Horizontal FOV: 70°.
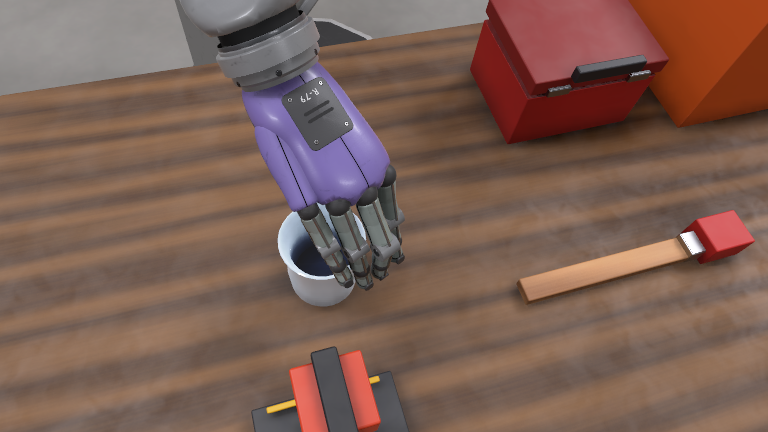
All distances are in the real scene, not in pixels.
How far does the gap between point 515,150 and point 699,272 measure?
26.4 cm

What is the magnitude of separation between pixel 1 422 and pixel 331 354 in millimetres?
372

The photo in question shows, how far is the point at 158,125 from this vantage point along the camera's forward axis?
2.287 feet

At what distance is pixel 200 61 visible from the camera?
1447mm

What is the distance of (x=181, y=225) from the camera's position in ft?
2.065

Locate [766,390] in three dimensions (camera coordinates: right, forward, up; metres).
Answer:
(0.411, 0.587, -0.188)

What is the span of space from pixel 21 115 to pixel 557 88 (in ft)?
2.170

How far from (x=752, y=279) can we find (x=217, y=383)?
624 mm

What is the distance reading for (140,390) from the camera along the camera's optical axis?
53.7 centimetres

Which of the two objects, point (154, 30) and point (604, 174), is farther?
point (154, 30)

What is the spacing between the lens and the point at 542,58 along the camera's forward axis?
0.642 meters

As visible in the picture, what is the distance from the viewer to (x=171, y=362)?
1.812 ft

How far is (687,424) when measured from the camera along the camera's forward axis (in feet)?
1.845

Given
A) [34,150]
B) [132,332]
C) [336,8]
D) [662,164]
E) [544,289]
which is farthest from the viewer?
[336,8]

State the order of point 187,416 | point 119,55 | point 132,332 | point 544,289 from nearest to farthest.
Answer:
point 187,416
point 132,332
point 544,289
point 119,55

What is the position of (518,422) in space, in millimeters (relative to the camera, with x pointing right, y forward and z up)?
(135, 550, -208)

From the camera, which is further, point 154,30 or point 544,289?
point 154,30

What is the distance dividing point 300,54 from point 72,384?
419 millimetres

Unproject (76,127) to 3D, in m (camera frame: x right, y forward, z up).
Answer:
(-0.386, 0.686, 0.111)

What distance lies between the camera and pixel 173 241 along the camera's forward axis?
0.619 m

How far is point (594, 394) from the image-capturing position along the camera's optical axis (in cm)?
57.0

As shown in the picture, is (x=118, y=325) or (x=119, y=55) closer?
(x=118, y=325)

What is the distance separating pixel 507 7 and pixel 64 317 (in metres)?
0.616
